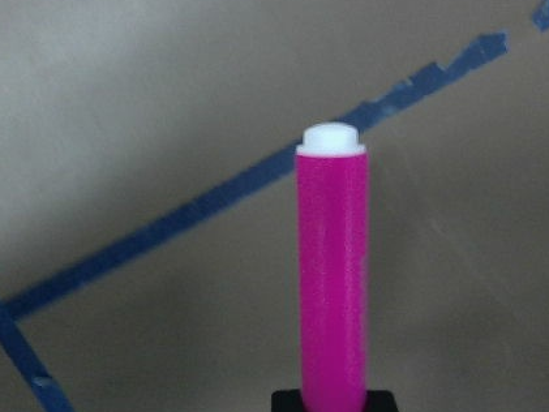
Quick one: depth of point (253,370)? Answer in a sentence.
Looking through the camera, point (253,370) is about 8.4in away.

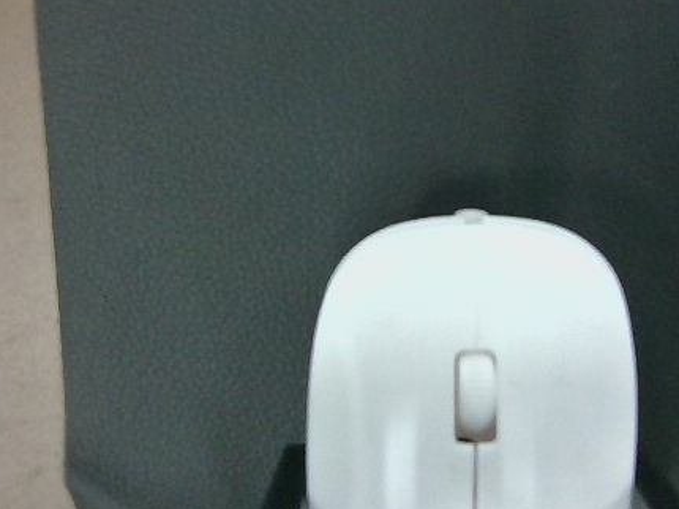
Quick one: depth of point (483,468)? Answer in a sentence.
Looking through the camera, point (483,468) is about 4.9in away.

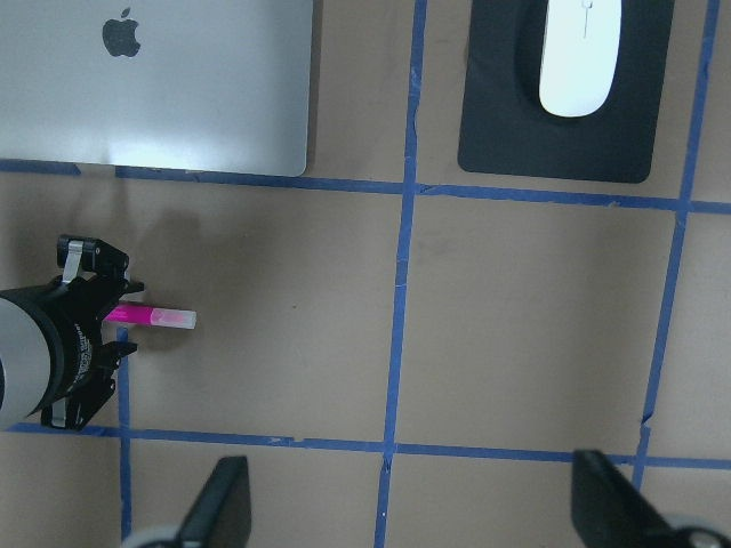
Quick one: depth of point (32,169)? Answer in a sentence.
Looking through the camera, point (32,169) is about 17.8in away.

